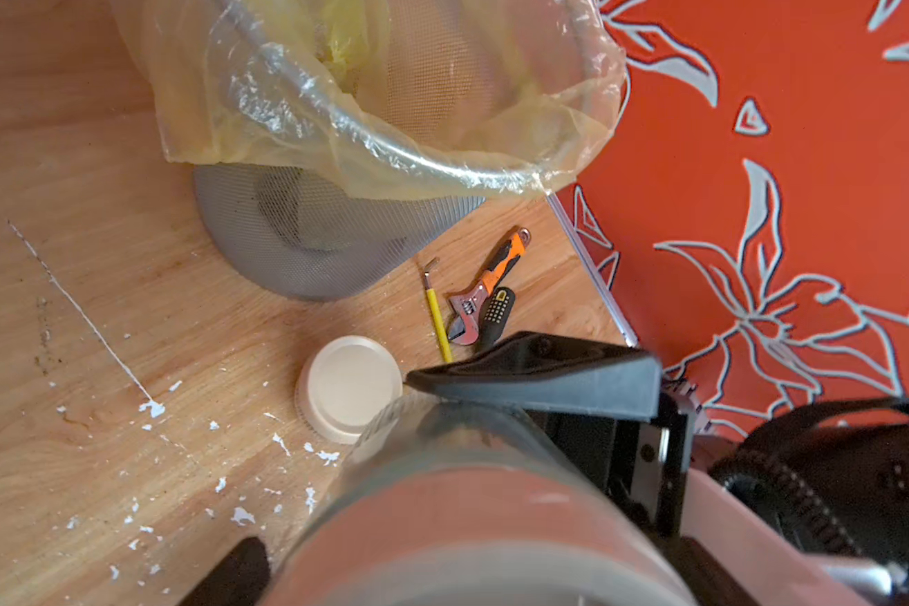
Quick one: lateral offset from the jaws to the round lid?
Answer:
0.09m left
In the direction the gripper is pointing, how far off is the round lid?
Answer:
0.25m
